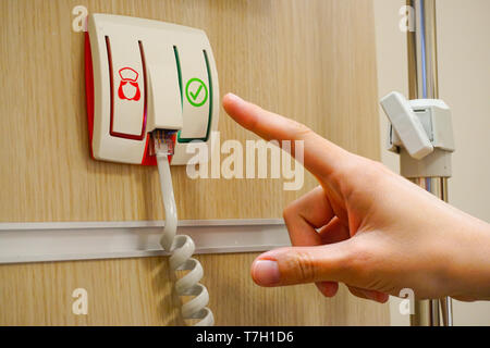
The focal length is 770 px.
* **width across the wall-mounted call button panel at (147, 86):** 8 cm
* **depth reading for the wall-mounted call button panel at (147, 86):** 45 cm
